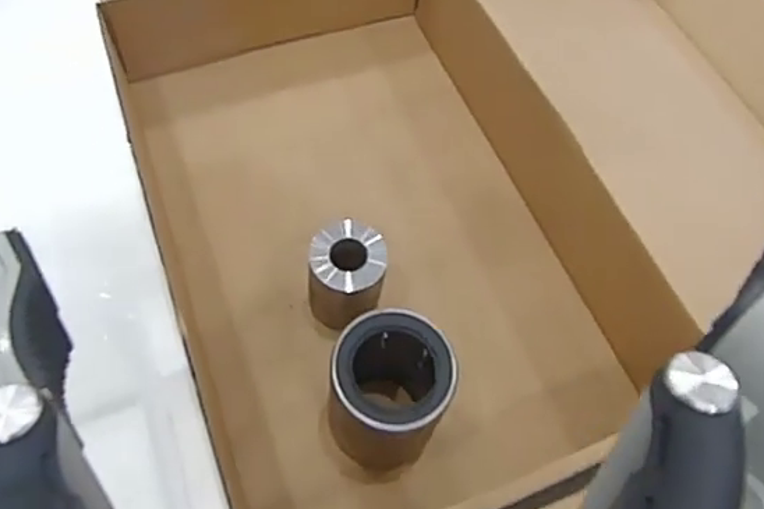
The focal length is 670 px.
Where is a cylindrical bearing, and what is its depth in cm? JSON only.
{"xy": [346, 255], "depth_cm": 32.3}
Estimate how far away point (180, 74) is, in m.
0.43
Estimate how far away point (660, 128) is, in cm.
38.3
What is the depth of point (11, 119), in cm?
40.9
